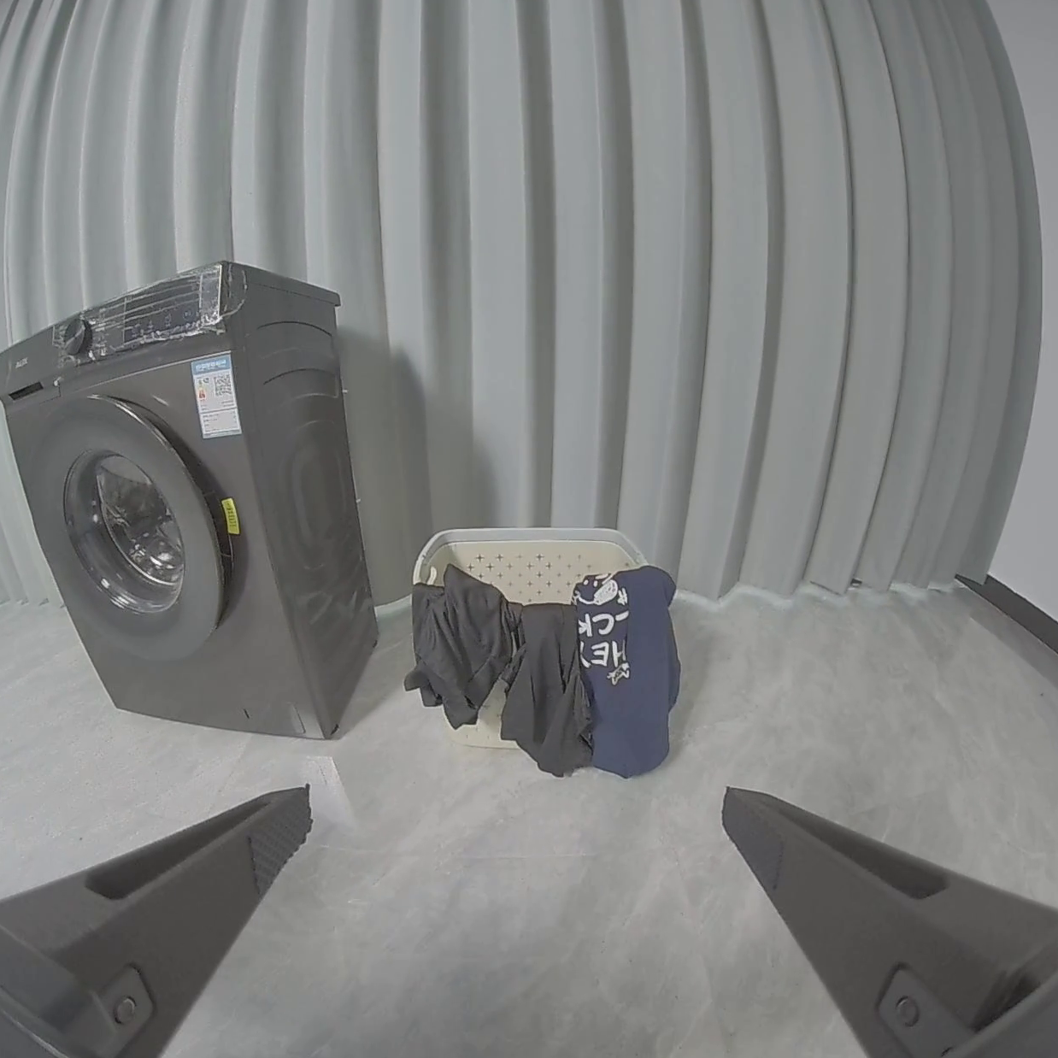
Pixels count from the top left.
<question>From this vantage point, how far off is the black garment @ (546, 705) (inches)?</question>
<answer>That's 26.3 in.</answer>
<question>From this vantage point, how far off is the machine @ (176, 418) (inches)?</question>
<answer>That's 21.0 in.</answer>
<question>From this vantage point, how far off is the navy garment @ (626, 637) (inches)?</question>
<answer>That's 24.9 in.</answer>
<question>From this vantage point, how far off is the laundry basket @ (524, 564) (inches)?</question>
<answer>That's 35.2 in.</answer>
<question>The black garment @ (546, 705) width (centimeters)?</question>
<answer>11.9 cm</answer>
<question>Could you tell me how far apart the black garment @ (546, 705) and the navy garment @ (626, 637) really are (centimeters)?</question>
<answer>Somewhere around 16.3 cm.</answer>
